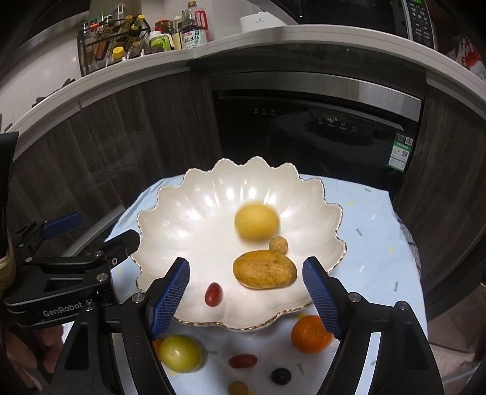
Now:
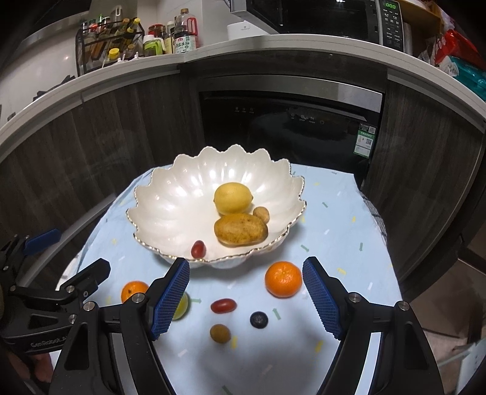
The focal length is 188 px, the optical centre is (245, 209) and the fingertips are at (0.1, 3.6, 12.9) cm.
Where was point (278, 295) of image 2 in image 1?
[304, 350]
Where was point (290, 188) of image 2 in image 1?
[324, 217]
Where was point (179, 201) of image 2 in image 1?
[192, 226]
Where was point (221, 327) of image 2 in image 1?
[239, 384]
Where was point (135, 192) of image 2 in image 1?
[138, 218]
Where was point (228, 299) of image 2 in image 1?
[248, 355]
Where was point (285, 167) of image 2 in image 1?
[317, 190]
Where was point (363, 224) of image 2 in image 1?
[400, 257]
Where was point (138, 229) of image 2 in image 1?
[142, 270]
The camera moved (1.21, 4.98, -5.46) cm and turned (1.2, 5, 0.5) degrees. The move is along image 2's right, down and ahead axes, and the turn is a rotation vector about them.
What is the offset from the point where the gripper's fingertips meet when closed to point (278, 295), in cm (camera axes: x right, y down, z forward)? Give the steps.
Same point in image 1: (304, 350)
Lens distortion: too large to triangulate
Depth by eye ≈ 20.3 cm
Right of the camera ≈ 3.9 cm
Down from the camera ≈ 10.2 cm
Offset = (right, down, depth) − fingertips = (3.9, 10.2, 20.3) − (0.1, 3.6, 12.9) = (3.8, 6.6, 7.4) cm
Would closing now pinch that exact spot? no
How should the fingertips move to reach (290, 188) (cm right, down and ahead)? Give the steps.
Same point in image 1: (324, 217)
Lens distortion: small
Without the rotation = (324, 217) rotated by (-1.2, -5, -0.5) degrees = (305, 220)
Parallax in y = 220 − 188 = 32 px
Pixels from centre = 220 − 209 = 11 px
Depth = (focal length × move down − pixels from centre × move ahead) / parallax = (188 × 4.98 − 11 × (-5.46)) / 32 = (936.24 − (-60.06)) / 32 = 996.3 / 32 = 31.1 cm
Right of the camera ≈ 7.6 cm
Down from the camera ≈ -3.4 cm
Offset = (right, down, depth) − fingertips = (7.6, -3.4, 31.1) − (0.1, 3.6, 12.9) = (7.5, -7.0, 18.2) cm
Would closing now pinch that exact spot? no
